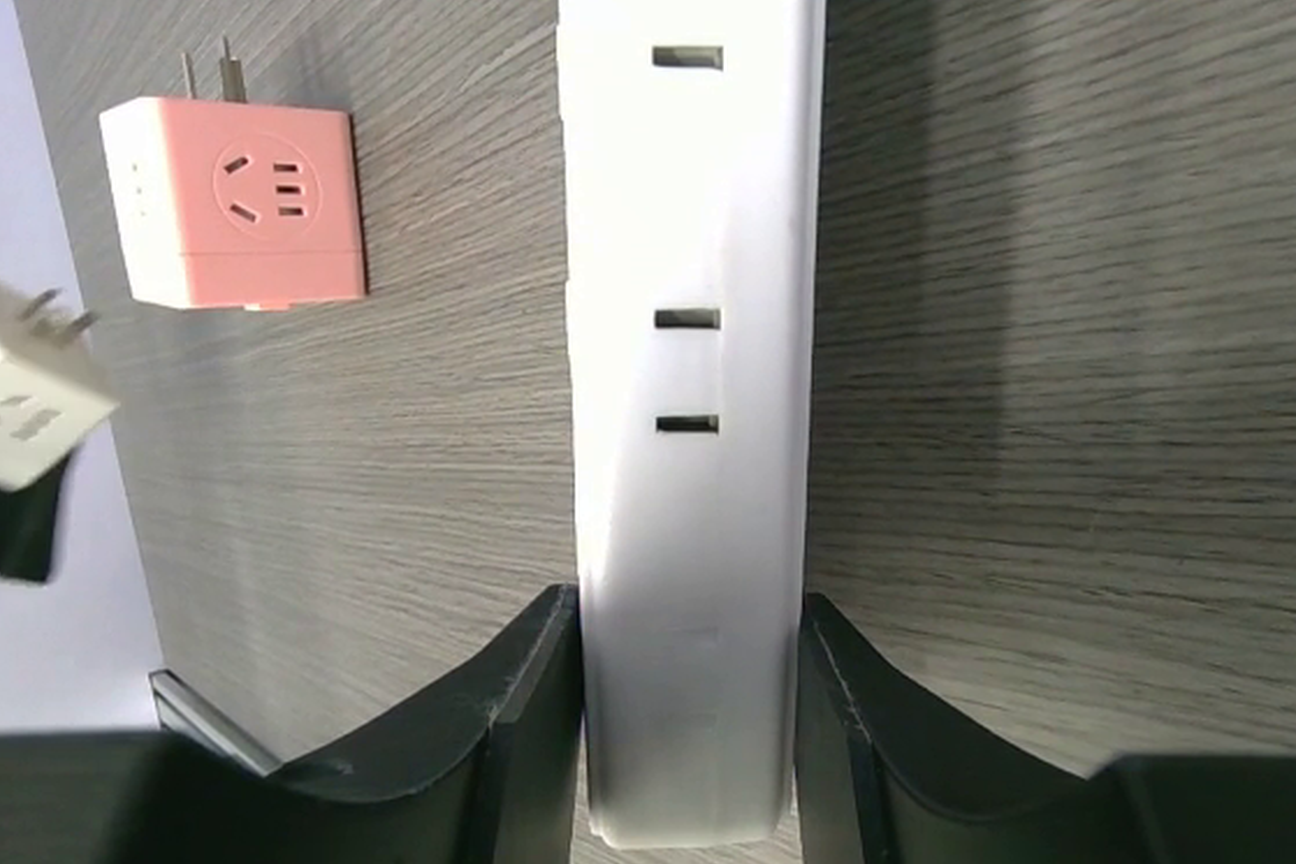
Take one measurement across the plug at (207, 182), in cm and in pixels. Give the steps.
Real size ≈ 7.5 cm
Edge pixels: (113, 195), (354, 162)
Apparent size = √((354 - 113)² + (195 - 162)²) = 243 px
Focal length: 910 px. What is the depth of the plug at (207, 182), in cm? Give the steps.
Distance = focal length × real size / apparent size = 910 × 7.5 / 243 = 28.1 cm
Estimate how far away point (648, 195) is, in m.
0.104
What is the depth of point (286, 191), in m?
0.276
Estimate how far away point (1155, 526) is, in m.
0.130
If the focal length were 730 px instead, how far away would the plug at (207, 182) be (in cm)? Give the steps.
Distance = focal length × real size / apparent size = 730 × 7.5 / 243 = 22.5 cm
